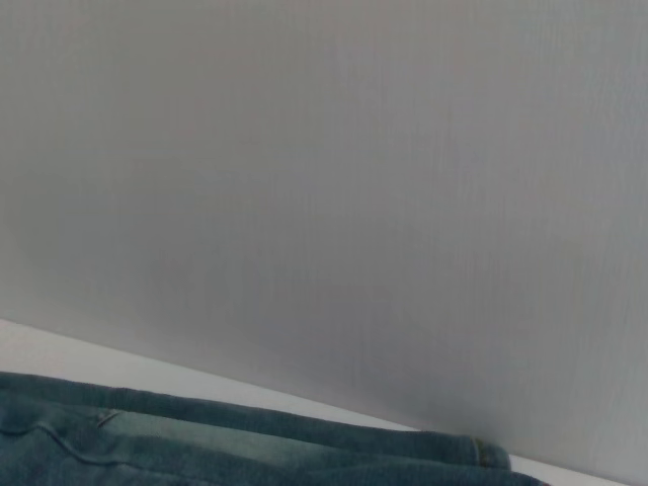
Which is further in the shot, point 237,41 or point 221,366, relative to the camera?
point 221,366

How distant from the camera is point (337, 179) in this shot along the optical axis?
31.8cm

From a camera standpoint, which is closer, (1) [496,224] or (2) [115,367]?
(1) [496,224]

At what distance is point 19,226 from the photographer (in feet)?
1.43

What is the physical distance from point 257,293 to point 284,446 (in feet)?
0.30

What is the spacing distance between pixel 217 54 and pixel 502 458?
0.848ft

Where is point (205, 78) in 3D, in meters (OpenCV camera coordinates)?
(-0.066, -0.087, 0.324)

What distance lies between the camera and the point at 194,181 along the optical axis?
0.36 m

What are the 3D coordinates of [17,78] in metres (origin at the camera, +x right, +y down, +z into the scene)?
(-0.191, -0.101, 0.377)

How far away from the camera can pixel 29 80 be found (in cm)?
37.3

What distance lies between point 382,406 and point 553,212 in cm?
16.3

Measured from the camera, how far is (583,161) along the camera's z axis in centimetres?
26.8

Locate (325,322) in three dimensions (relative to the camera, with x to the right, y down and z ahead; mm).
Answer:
(-3, 46, 363)

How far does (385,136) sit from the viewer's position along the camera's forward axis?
0.30m

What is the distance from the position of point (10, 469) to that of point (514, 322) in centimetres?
27.5

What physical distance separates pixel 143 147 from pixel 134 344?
15.5cm

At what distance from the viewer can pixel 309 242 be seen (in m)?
0.34

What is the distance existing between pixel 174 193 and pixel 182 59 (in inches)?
3.18

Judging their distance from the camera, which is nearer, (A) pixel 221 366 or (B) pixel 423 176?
(B) pixel 423 176

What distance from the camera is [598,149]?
26.4 cm

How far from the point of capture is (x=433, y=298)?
327mm
